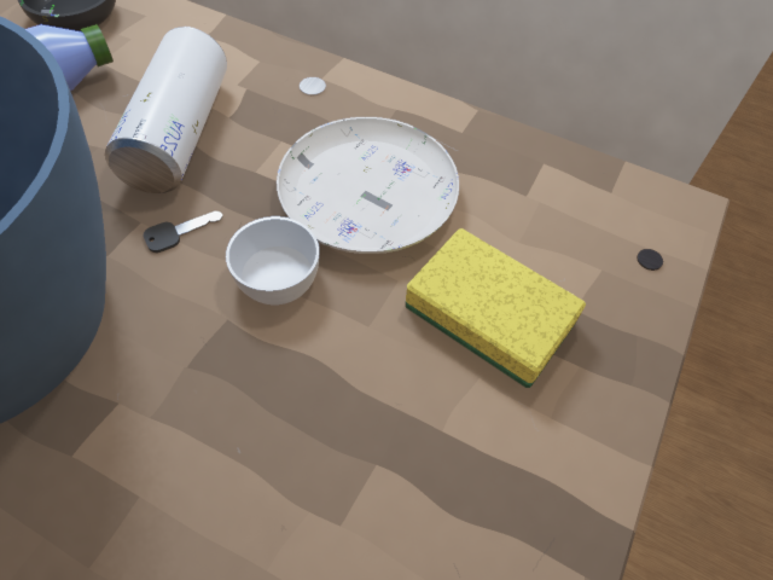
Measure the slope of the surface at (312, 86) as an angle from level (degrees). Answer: 0°
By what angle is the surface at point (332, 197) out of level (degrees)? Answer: 0°
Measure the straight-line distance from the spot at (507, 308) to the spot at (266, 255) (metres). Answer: 0.168 metres
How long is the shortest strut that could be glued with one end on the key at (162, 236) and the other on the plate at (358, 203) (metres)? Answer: 0.044 metres
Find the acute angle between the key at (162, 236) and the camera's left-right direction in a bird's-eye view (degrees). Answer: 29°
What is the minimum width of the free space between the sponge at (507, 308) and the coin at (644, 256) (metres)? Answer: 0.072 metres
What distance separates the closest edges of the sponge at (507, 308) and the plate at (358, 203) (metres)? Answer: 0.014 metres
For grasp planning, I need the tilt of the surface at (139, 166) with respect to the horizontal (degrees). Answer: 90°
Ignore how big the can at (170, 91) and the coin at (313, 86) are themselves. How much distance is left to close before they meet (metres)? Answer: 0.060 metres
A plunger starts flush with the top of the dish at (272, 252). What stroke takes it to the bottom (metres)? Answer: 0.024 metres
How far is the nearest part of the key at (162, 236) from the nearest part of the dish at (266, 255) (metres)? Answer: 0.038 metres
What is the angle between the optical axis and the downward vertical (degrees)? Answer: 34°
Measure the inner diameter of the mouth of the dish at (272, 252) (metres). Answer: 0.056 metres
